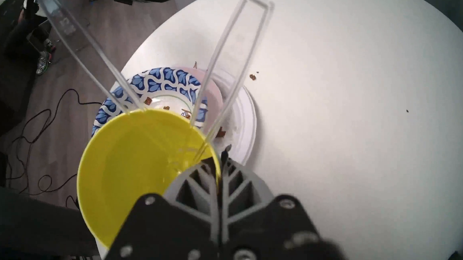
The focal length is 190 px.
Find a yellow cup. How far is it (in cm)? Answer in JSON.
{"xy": [128, 163], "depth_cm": 16.2}
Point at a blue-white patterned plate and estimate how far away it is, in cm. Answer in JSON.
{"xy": [171, 87], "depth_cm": 32.9}
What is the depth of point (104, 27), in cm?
220.0
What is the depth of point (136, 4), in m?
2.35
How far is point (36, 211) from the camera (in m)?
0.28
